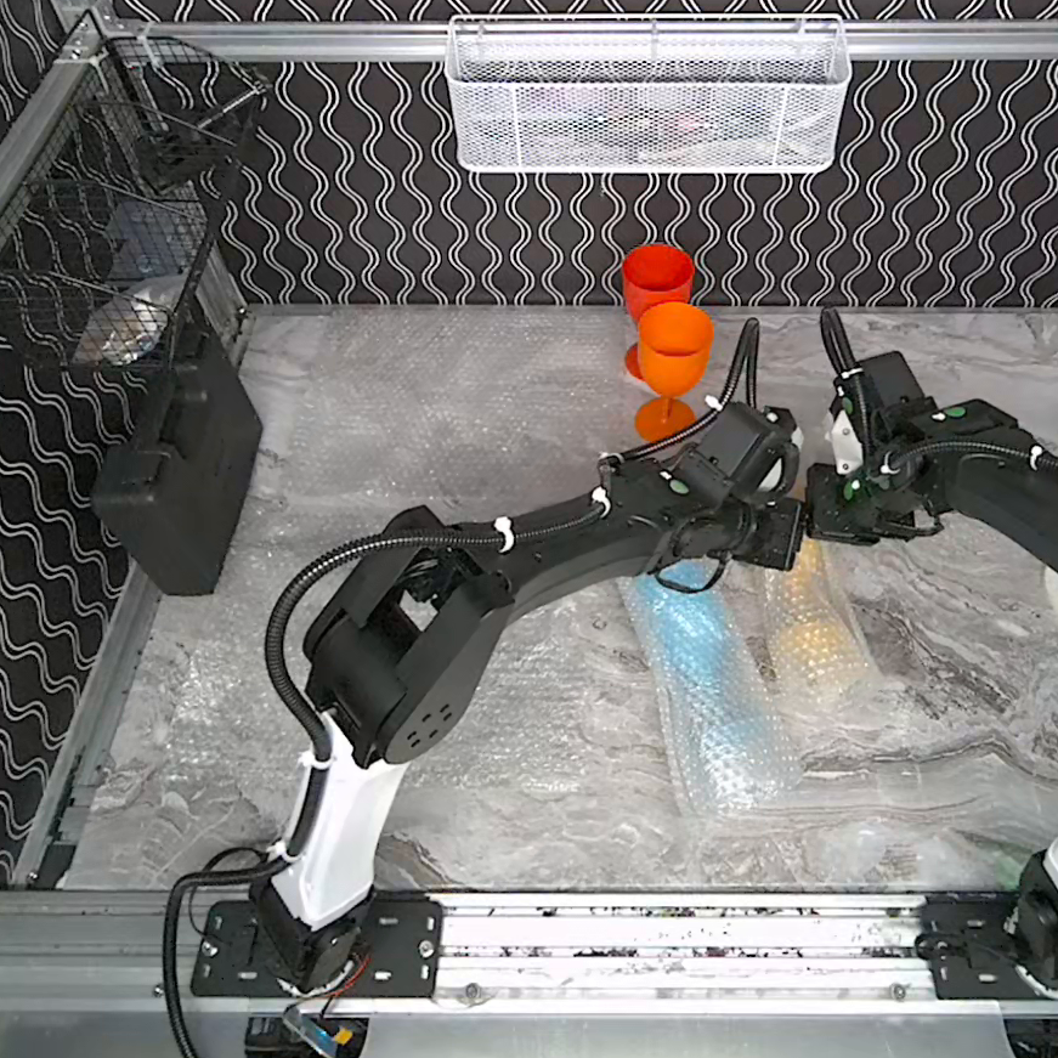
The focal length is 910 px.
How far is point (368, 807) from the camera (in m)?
0.594
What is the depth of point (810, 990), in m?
0.752
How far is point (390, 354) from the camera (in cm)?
118.2
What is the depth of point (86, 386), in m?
0.948
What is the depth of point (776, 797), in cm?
83.7
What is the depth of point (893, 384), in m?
0.753
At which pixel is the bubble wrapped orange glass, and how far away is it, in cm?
(570, 730), 87.8 cm
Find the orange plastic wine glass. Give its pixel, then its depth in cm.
(675, 338), 102.7 cm
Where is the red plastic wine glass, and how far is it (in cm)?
(655, 273), 107.4 cm
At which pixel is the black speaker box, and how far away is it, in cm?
(174, 496), 83.0 cm
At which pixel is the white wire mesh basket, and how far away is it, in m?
(573, 94), 0.610 m
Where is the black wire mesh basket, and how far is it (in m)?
(95, 248), 0.955 m
